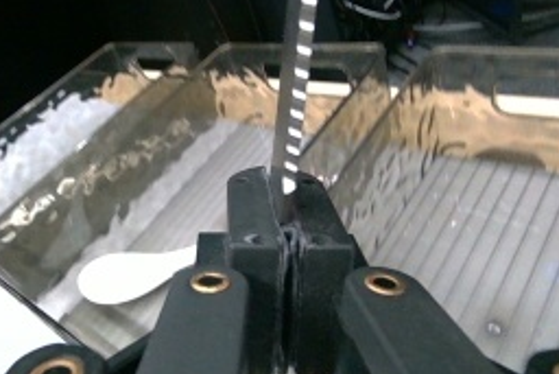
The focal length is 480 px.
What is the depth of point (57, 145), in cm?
51.9
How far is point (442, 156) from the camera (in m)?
0.328
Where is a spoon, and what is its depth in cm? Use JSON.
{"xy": [125, 274], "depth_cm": 33.3}
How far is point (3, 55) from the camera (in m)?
1.039
